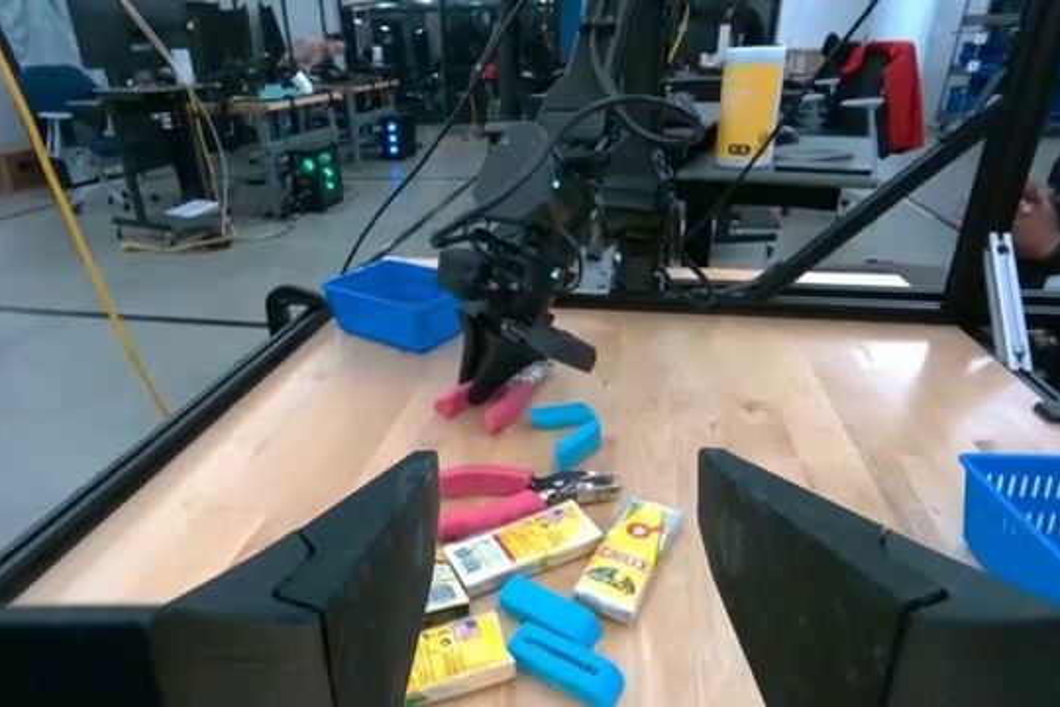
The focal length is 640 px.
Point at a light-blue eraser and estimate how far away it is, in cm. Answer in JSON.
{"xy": [532, 605], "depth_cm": 34.1}
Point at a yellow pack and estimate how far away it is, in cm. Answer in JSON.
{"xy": [611, 588], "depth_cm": 34.5}
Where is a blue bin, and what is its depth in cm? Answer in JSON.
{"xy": [393, 307], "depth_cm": 64.2}
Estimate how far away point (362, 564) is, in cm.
6.8
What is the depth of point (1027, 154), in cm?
61.1
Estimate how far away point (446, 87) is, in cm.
519.0
